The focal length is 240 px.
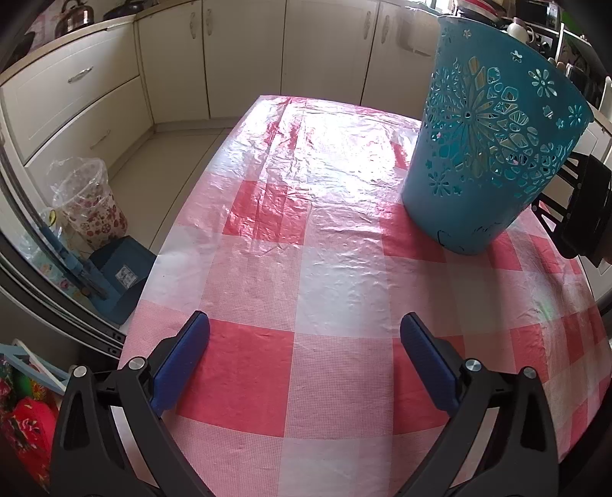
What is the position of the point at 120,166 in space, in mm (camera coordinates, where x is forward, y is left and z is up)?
(844, 902, 401)

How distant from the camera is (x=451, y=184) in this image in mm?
129

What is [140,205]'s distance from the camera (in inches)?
28.93

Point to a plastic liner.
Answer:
[89, 207]

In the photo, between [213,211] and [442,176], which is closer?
[442,176]

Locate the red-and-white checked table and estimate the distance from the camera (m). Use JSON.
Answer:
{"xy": [344, 268], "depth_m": 0.143}

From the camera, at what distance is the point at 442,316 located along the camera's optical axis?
12.7 centimetres

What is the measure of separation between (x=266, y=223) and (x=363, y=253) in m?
0.067

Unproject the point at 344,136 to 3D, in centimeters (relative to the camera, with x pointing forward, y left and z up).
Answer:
(24.1, -4.5, 12.6)

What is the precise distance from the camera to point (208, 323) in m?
0.107

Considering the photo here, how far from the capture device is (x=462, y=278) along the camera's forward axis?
0.146 meters

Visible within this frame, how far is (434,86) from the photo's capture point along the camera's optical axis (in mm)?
111

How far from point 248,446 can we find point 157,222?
80.4cm

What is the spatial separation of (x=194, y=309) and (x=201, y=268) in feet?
0.085

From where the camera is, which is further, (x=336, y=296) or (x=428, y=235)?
(x=428, y=235)

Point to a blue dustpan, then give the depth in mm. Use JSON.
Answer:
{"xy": [118, 275], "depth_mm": 544}

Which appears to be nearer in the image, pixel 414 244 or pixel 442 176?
pixel 442 176

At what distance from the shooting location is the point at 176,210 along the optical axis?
0.732 metres

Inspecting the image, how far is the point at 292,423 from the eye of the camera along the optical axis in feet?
0.287

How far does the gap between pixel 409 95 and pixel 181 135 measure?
45.66 inches

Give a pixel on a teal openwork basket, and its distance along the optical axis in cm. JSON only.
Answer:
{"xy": [486, 164], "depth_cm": 10.0}
